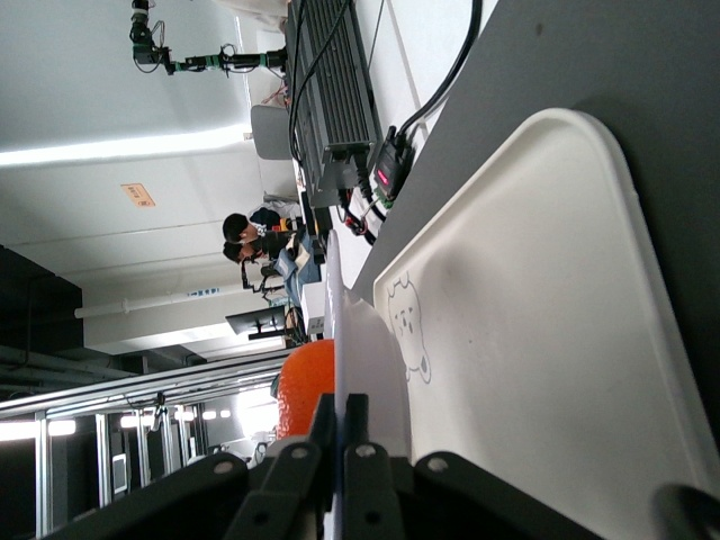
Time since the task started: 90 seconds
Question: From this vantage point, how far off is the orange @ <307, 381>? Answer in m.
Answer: 0.184 meters

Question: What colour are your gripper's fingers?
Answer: Black

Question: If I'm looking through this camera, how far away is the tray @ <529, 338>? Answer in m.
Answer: 0.205 meters

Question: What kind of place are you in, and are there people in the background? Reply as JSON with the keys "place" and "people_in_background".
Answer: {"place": "indoor lab or workshop", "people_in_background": true}

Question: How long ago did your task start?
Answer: The task started 90 seconds ago.

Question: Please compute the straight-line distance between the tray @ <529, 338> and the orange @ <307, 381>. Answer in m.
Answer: 0.105 meters

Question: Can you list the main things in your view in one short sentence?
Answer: I can see a tray with a cartoon animal on it, an orange fruit, a white dish, black cables, a finned metal box, a robot arm and people in the background.

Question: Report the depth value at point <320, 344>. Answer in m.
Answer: 0.200 meters

